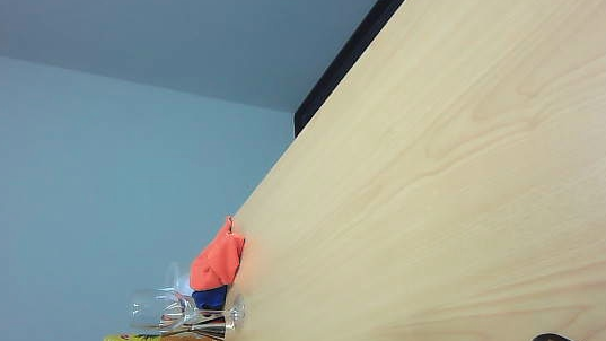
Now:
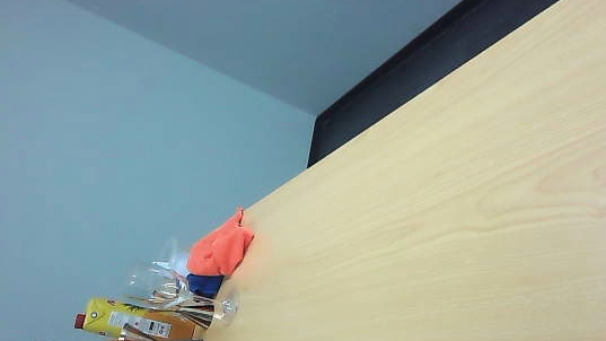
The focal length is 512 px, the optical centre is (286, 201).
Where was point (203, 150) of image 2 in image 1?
[190, 172]
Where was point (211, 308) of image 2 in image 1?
[222, 320]
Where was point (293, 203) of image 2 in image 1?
[272, 198]
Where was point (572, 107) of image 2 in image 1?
[487, 33]
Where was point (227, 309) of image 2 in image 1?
[235, 316]
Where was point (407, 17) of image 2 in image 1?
out of view
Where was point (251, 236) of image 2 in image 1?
[242, 240]
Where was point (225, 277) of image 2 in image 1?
[228, 286]
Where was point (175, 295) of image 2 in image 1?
[181, 314]
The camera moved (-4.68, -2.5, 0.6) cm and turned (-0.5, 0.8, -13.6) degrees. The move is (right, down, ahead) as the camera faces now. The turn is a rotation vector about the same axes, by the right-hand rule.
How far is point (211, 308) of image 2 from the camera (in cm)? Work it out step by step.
Match in image 1: (222, 320)
Lens distortion: small
Corrected for the turn = (222, 320) rotated by (0.5, -0.8, 13.6) degrees = (189, 296)
Shift in x = 189 - 211 = -22 px
Pixels from centre = 189 - 286 = -97 px
Depth = (focal length * move right - pixels from centre * move ahead) / shift = (512 * (-4.68) - (-97) * 0.6) / (-22) = (-2396.16 - (-58.2)) / (-22) = -2337.96 / (-22) = 106.3 cm
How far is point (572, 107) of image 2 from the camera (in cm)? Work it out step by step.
Match in image 1: (487, 33)
Lens distortion: small
Corrected for the turn = (487, 33) rotated by (0.5, -0.8, 13.6) degrees = (514, 80)
Shift in x = 514 - 572 = -58 px
Pixels from centre = 514 - 286 = 228 px
Depth = (focal length * move right - pixels from centre * move ahead) / shift = (512 * (-4.68) - 228 * 0.6) / (-58) = (-2396.16 - 136.8) / (-58) = -2532.96 / (-58) = 43.7 cm
